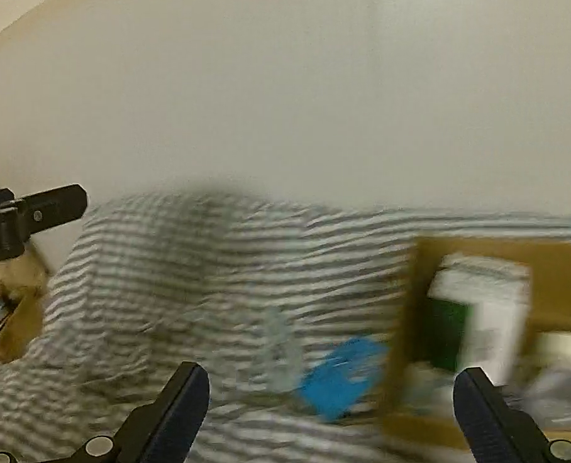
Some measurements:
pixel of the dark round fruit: no dark round fruit in view
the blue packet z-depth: 349 millimetres
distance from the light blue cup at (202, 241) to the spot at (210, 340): not in the image
